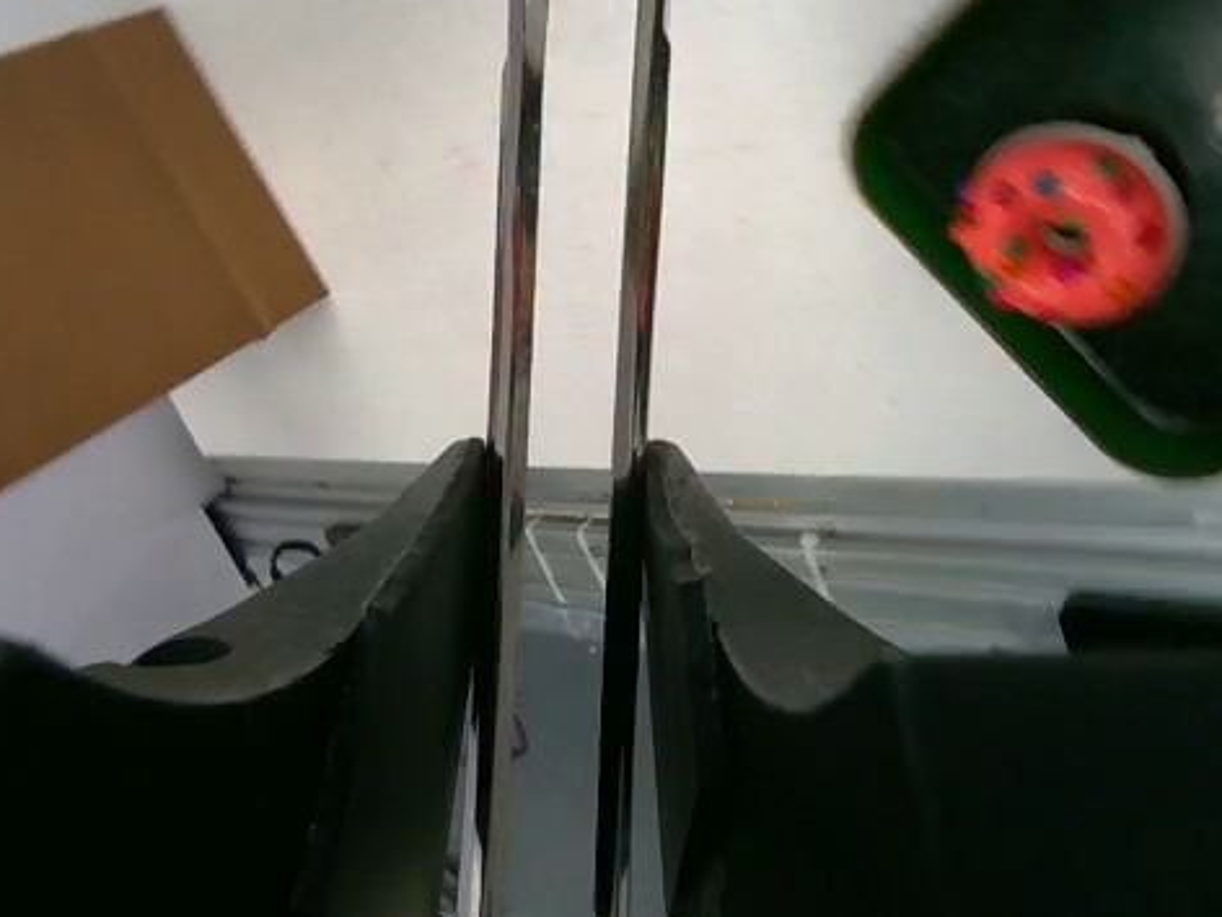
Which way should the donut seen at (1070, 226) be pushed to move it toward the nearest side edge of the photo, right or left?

right

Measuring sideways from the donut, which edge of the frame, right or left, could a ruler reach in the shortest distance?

right

